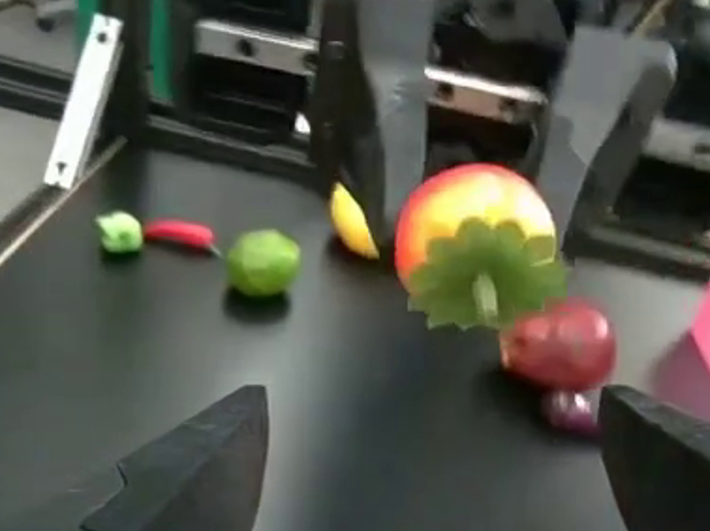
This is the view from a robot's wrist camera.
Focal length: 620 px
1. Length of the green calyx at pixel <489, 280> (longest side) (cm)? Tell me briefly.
I'd guess 3 centimeters.
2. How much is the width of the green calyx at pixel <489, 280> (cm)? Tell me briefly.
The green calyx at pixel <489, 280>: about 2 centimeters.
